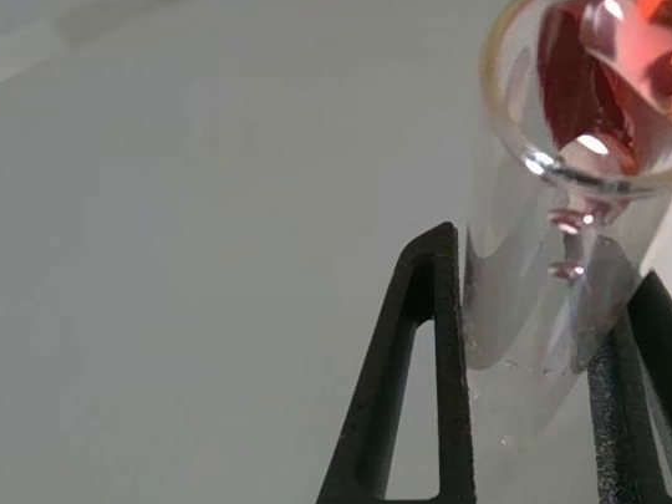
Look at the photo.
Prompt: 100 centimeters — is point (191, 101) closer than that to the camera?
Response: Yes.

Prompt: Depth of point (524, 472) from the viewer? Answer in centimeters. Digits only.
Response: 61.7

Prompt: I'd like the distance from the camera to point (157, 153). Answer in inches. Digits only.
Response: 17.4

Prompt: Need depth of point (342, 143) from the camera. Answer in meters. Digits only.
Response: 0.468

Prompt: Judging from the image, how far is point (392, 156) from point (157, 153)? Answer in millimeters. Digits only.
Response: 132

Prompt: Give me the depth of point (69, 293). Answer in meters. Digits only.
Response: 0.459

